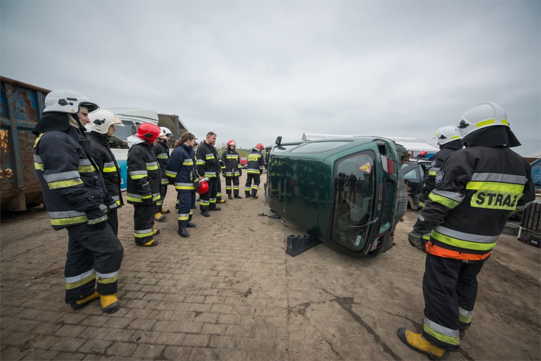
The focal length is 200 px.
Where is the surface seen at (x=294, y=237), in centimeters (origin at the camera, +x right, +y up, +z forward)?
(41, -97, 343)

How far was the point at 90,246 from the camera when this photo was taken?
2.08m

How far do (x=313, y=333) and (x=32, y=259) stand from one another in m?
4.10

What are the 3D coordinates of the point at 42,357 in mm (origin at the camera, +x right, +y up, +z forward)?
(-1872, -1445, 1631)

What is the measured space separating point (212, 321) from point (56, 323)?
150 cm

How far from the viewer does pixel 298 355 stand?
1.71m

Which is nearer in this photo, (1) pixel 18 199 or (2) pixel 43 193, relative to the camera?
(2) pixel 43 193

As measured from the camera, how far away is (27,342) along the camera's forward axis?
5.72 feet

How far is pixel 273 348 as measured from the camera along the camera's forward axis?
5.79 ft

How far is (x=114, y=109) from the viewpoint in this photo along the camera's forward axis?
7023 mm

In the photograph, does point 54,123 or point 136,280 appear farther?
point 136,280

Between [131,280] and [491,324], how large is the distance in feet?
14.0

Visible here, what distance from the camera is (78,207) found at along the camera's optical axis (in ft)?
6.20

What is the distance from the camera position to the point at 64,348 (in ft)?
5.60

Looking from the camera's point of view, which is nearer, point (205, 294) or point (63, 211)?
point (63, 211)

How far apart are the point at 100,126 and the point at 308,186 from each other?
129 inches

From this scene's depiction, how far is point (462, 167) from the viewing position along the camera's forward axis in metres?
1.63

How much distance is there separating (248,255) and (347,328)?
1810 mm

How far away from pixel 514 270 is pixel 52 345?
6197mm

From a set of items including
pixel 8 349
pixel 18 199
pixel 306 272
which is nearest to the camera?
pixel 8 349

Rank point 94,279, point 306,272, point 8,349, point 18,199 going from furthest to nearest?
1. point 18,199
2. point 306,272
3. point 94,279
4. point 8,349

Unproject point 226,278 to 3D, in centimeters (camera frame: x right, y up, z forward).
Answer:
(-59, -134, 271)

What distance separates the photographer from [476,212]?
5.43ft
